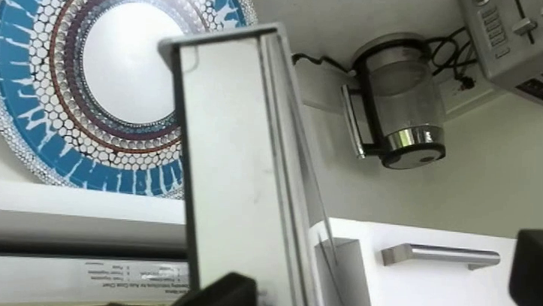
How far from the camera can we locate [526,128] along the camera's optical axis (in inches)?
46.24

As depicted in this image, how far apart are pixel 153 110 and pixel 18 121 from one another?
0.187m

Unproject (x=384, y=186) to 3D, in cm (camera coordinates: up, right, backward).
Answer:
(-7.4, 24.6, -120.1)

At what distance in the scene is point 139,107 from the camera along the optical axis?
78.5 cm

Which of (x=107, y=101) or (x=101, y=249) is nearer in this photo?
(x=101, y=249)

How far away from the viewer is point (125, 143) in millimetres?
777

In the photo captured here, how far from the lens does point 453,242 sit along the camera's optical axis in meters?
0.605

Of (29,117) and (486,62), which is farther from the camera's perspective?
(486,62)

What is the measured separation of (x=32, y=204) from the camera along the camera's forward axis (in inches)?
12.95

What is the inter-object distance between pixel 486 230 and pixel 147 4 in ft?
2.780

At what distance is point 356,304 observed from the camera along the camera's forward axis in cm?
50.1

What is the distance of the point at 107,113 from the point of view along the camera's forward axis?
2.484 feet

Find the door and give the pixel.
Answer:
(232, 140)

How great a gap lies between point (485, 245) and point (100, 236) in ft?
1.484

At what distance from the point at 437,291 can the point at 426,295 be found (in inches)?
0.95

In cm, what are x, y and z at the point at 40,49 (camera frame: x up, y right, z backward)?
(12.8, -28.9, -69.1)

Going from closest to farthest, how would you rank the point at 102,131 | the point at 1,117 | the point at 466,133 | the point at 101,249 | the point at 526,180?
the point at 101,249, the point at 1,117, the point at 102,131, the point at 526,180, the point at 466,133

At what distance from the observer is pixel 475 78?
1253mm
